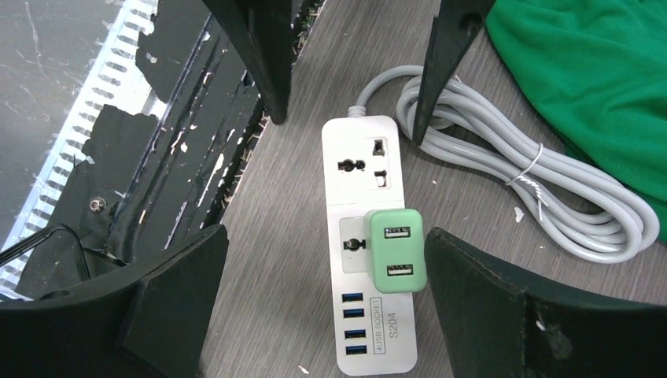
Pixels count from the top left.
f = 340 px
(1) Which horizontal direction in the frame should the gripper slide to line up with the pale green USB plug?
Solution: Right
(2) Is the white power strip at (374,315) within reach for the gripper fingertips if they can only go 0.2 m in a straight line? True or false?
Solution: True
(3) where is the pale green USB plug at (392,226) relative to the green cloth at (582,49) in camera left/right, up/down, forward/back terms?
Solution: Left: 0.134 m, down: 0.109 m and back: 0.056 m
